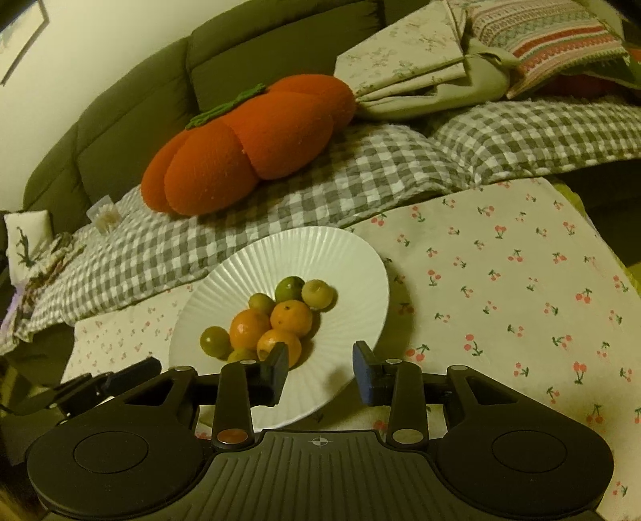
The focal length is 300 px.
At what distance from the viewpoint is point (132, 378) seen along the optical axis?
188 millimetres

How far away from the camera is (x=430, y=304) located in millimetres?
238

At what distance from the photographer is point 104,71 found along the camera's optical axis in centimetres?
71.4

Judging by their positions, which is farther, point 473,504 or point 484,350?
point 484,350

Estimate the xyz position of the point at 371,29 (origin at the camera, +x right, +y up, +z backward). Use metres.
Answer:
(0.125, 0.627, -0.554)

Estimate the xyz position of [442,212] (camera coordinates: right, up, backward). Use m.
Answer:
(0.125, 0.067, -0.287)

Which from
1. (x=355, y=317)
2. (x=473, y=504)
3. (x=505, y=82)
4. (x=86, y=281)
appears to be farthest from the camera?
(x=86, y=281)

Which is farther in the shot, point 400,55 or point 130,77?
point 130,77

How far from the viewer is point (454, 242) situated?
0.271m

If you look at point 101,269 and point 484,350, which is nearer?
point 484,350

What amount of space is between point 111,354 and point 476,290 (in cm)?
46.9

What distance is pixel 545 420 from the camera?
5.2 cm

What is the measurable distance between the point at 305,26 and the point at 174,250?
66.3cm

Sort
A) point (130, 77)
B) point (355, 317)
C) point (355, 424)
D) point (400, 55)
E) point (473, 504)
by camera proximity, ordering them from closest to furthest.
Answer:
point (473, 504), point (355, 424), point (355, 317), point (400, 55), point (130, 77)

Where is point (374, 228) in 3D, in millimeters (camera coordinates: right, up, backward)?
(55, 51, -306)

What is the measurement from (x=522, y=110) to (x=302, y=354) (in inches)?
17.65

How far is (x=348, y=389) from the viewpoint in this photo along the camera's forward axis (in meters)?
0.211

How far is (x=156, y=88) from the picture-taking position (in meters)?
0.684

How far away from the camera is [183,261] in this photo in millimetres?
378

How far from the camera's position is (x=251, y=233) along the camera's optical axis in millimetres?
359

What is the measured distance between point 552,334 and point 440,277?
113mm

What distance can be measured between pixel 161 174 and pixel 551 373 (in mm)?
477

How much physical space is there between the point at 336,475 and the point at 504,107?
49.0cm
